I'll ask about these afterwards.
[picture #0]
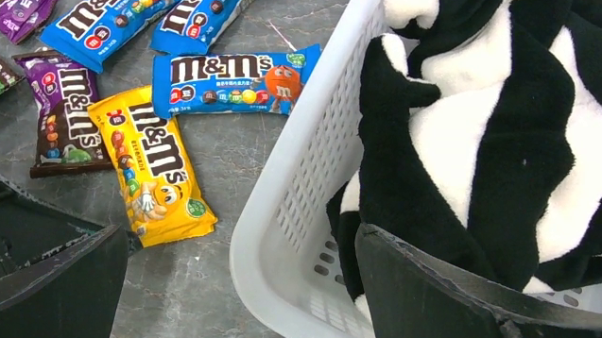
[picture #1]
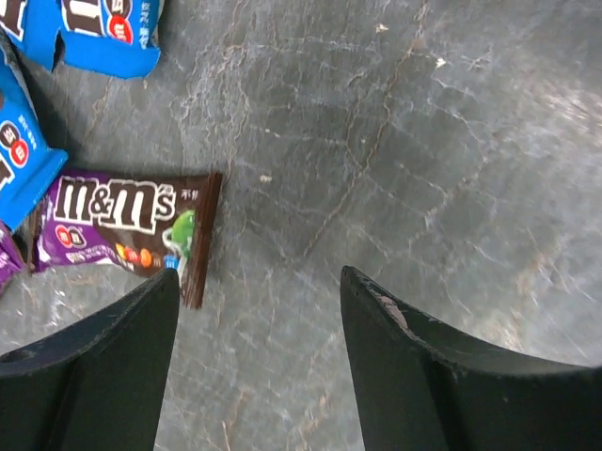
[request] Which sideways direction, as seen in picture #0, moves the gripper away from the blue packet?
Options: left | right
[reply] right
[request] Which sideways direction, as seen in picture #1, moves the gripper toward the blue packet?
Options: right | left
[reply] left
